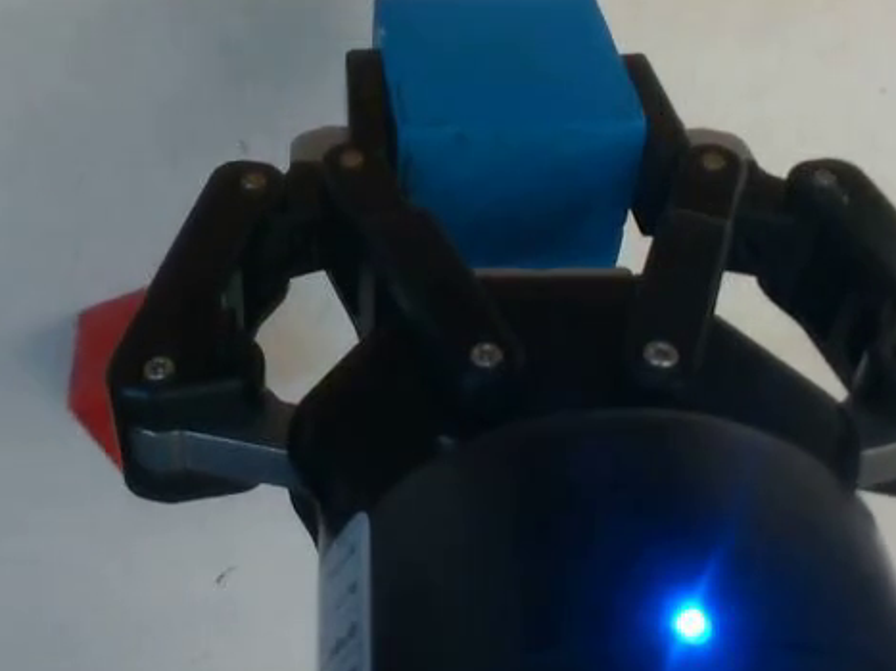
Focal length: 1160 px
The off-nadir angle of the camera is 46 degrees.
